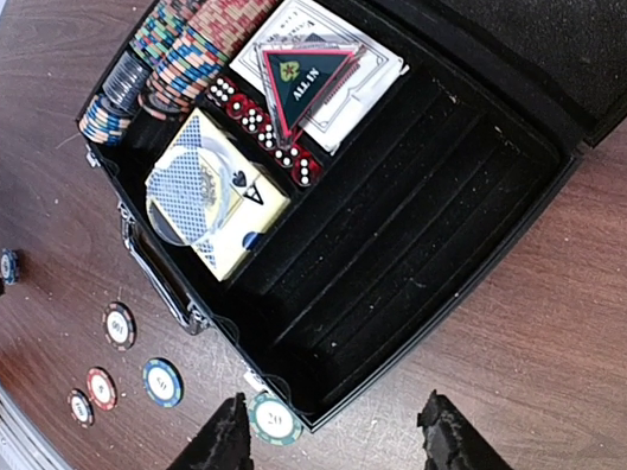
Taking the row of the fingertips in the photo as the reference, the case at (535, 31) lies above it.
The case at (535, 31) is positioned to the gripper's right.
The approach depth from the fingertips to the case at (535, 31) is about 4.2 inches.
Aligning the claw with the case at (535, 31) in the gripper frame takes 3.5 inches to the right and 3.7 inches up.
